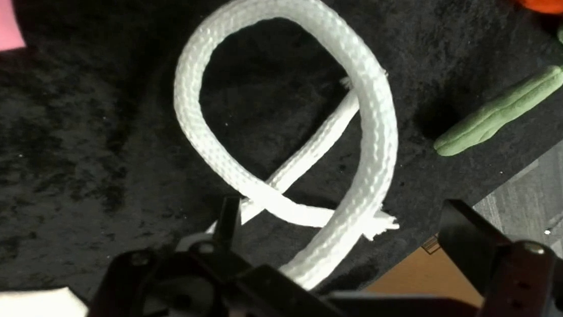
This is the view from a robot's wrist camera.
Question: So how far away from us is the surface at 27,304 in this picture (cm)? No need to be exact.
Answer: 23cm

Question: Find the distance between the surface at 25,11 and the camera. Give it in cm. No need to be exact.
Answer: 17cm

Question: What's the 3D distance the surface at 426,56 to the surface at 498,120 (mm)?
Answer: 62mm

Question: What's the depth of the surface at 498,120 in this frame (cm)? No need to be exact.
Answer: 24cm

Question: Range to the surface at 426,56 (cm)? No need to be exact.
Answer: 25cm

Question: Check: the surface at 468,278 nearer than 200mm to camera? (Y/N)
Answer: Y

